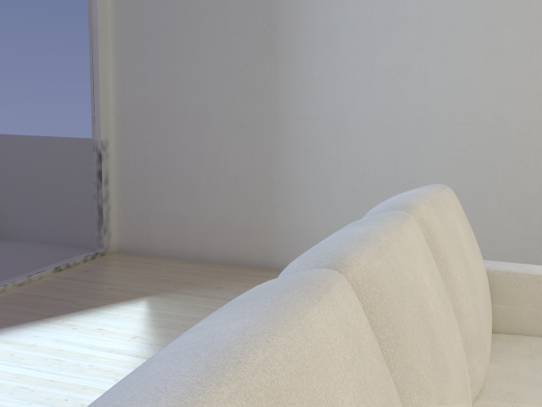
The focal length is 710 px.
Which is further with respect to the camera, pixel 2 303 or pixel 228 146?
pixel 228 146

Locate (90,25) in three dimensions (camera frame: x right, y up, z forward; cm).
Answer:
(-114, 112, 450)

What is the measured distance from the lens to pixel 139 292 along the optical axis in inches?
153

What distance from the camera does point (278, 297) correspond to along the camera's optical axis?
2.85ft

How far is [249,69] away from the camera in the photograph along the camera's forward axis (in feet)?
14.2

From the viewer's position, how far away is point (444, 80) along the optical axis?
12.9 feet

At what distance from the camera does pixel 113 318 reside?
3.45m

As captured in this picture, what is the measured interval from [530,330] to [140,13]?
10.8 ft

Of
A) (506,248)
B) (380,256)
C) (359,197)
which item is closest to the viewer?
(380,256)

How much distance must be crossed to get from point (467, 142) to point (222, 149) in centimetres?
150

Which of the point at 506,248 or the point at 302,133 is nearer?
the point at 506,248

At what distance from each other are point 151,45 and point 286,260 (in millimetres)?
1616

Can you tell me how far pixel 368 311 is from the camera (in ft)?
3.59

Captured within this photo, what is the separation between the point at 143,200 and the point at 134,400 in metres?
4.18

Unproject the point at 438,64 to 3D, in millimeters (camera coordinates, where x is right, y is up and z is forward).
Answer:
(929, 765, 3933)

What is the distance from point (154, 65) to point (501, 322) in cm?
304

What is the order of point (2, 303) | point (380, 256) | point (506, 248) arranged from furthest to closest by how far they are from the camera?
point (506, 248)
point (2, 303)
point (380, 256)

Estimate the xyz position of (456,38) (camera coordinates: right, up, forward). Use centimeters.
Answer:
(101, 90, 388)

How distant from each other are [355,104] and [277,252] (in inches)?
40.8

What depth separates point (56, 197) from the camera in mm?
4292

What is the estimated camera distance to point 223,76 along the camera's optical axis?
4.40m

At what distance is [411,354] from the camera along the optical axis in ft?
3.74
